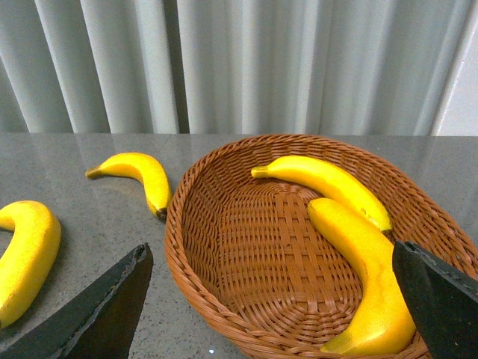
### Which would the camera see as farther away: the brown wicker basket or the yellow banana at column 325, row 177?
The yellow banana.

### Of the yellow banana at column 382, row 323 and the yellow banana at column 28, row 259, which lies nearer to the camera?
The yellow banana at column 382, row 323.

